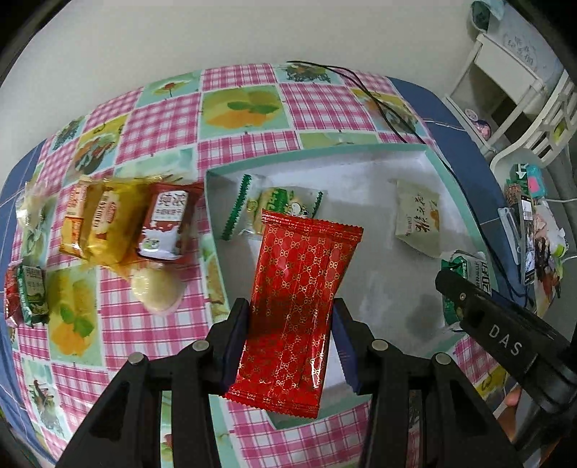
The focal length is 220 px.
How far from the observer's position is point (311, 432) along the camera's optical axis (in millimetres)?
144

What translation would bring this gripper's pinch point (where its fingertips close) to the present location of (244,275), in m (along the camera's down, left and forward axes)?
(-0.010, 0.037, 0.057)

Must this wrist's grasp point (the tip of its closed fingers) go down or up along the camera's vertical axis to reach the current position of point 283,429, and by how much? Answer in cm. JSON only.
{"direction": "down", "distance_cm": 9.9}

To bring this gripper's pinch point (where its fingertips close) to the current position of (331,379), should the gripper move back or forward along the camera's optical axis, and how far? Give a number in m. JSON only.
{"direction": "forward", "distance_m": 0.034}

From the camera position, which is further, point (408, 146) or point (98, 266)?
point (408, 146)

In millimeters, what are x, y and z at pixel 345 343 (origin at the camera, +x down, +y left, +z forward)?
(39, -23, 82)

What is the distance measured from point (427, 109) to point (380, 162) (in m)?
0.276

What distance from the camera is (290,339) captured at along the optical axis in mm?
105

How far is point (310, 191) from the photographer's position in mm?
221

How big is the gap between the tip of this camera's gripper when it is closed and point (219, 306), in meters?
0.078

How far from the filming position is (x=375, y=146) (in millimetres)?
228

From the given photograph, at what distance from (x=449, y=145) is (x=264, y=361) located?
44.7cm

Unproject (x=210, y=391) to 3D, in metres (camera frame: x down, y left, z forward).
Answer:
(0.049, 0.026, 0.061)

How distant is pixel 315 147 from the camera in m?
0.249

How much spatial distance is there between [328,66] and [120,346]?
1.706 feet

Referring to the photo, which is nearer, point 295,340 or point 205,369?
point 205,369

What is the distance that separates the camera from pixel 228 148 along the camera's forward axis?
235 millimetres

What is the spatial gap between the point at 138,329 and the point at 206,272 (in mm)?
90

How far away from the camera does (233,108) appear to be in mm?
255

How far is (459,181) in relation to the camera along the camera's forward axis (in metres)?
0.269

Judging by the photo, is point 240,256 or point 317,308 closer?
point 317,308

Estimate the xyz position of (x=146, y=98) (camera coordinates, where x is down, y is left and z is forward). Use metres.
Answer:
(-0.256, 0.242, 0.256)

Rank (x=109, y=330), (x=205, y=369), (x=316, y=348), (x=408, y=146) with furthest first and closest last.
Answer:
(x=408, y=146), (x=109, y=330), (x=316, y=348), (x=205, y=369)

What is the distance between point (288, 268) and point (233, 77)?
13.85 inches

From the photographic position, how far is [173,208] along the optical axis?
0.588 ft

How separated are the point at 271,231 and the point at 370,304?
0.126m

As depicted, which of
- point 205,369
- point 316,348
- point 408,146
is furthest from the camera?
point 408,146
